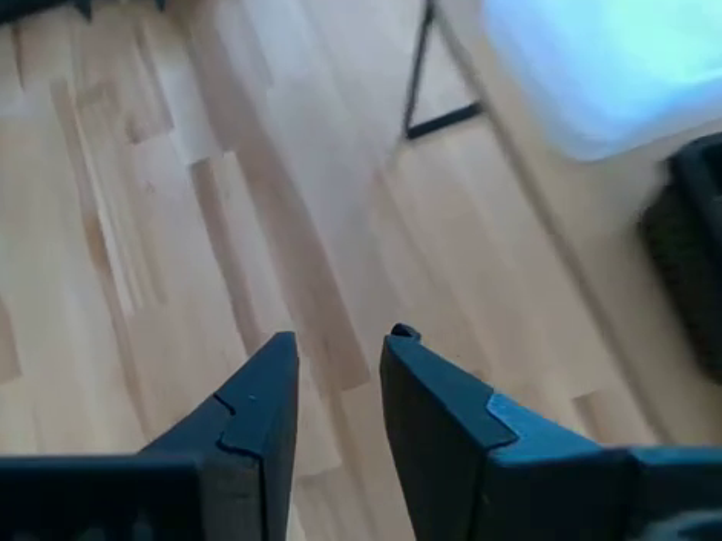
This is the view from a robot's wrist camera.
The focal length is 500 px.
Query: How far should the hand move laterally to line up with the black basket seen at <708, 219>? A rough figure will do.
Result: Right by 21cm
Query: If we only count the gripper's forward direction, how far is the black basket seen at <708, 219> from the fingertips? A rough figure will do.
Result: 16cm
